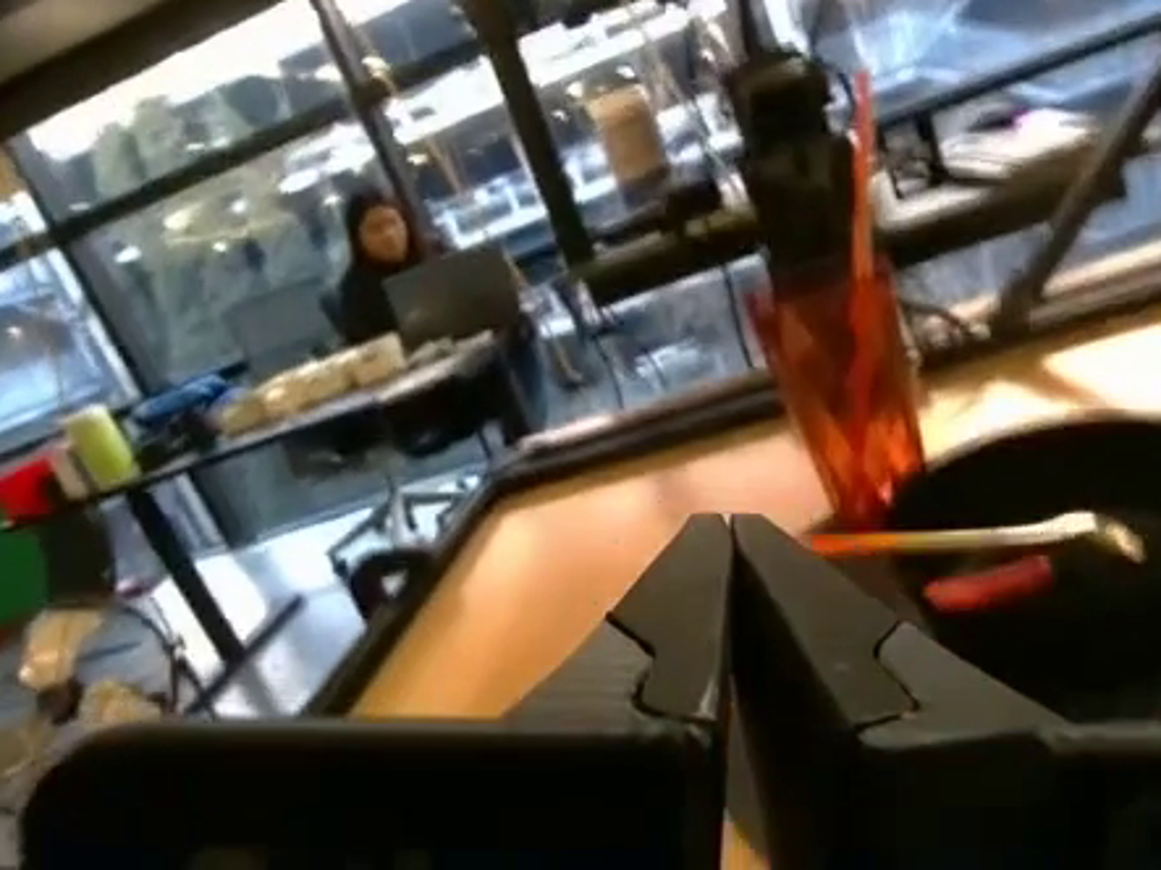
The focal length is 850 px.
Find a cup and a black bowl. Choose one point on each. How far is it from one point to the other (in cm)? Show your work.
Cup: at (829, 323), depth ≈ 49.9 cm
Black bowl: at (1125, 619), depth ≈ 32.6 cm
Difference in the image plane ≈ 15.4 cm
Depth difference = 49.9 - 32.6 = 17.3 cm
Straight-line distance = √(difference in the image plane² + depth difference²) = √(15.4² + 17.3²) = 23.2 cm
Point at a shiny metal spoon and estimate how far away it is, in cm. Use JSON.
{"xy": [1073, 528], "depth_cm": 38.3}
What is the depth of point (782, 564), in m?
0.088
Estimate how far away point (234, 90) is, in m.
3.363
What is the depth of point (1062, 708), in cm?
34.2
